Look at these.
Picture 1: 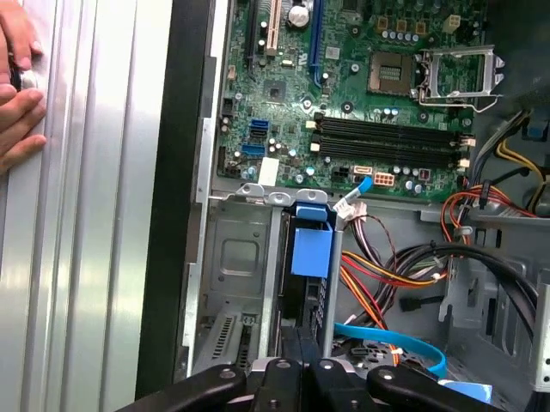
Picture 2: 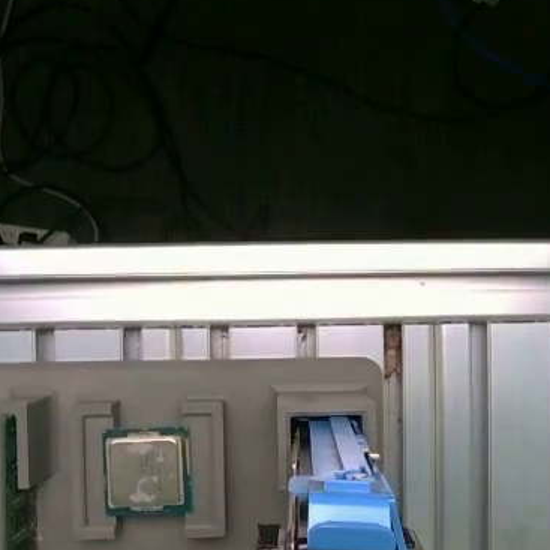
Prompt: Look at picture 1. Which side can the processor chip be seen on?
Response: Right

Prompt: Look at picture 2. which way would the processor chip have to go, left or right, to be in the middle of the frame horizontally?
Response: Right

